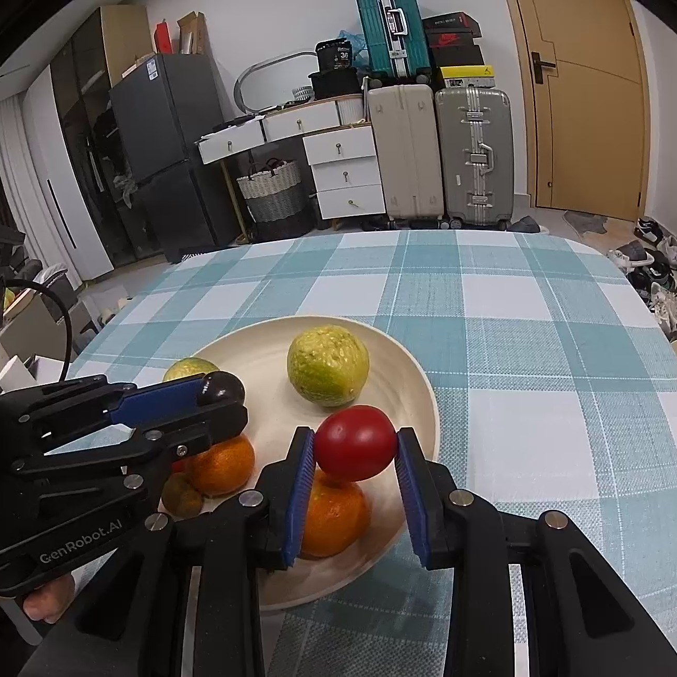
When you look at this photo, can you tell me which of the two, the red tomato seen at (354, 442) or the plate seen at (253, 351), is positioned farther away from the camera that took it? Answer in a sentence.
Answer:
The plate is the more distant one.
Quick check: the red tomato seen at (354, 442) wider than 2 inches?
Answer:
no
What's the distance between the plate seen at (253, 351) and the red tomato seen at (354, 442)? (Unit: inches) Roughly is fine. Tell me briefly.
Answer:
About 6 inches, straight-line.
